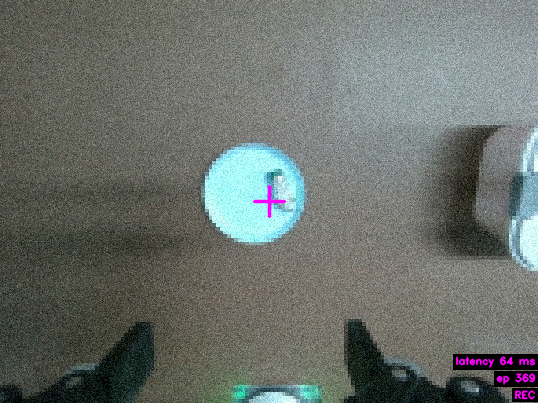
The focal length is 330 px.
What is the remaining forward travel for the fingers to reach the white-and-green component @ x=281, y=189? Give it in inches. 16.4
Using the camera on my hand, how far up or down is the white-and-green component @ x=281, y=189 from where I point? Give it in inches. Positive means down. -2.0
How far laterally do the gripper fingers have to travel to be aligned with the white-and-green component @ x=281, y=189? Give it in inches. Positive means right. 1.0
